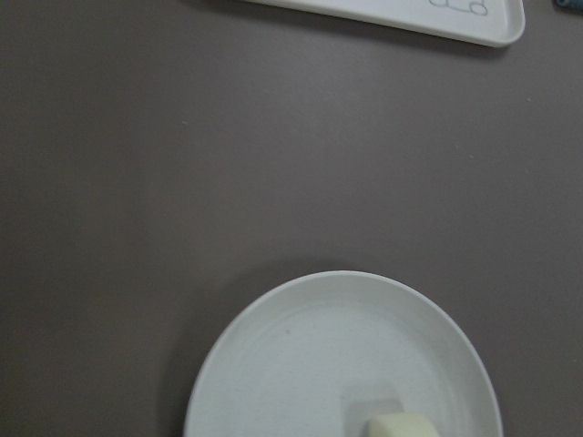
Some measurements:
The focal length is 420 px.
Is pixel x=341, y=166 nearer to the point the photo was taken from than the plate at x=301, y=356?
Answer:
no
